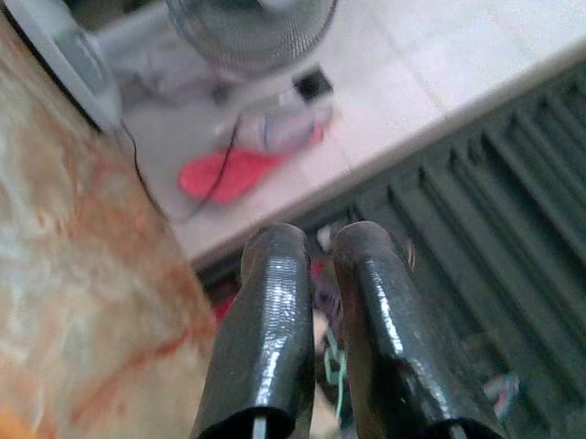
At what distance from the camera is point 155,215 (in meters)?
0.684

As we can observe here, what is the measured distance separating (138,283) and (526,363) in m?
0.828

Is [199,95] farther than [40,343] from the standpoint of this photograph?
Yes

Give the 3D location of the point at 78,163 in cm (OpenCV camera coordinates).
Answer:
(-27.4, -7.2, 46.5)

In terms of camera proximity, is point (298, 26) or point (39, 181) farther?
point (298, 26)

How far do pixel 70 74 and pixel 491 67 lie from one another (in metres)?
0.908

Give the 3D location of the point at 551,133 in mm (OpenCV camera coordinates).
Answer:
(624, -213, 892)

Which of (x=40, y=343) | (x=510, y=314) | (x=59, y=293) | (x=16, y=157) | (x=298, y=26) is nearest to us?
(x=40, y=343)

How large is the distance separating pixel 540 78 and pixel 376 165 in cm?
47.5

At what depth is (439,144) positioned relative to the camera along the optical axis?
89.3 cm

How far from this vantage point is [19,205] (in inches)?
12.02

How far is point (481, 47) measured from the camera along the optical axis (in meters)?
0.915

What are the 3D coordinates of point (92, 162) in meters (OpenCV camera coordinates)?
(-0.284, -0.082, 0.517)

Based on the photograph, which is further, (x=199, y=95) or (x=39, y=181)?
(x=199, y=95)

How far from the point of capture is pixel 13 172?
12.65 inches

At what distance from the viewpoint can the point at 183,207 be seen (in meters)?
0.823

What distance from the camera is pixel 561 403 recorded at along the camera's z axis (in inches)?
31.53

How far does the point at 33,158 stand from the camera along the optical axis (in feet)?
1.199

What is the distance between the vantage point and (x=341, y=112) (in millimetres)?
888

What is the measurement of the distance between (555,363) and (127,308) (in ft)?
2.884

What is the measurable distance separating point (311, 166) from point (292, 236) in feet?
2.590

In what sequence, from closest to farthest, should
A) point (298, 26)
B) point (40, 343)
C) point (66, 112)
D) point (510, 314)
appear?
point (40, 343) < point (66, 112) < point (298, 26) < point (510, 314)

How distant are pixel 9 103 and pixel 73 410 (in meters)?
0.315
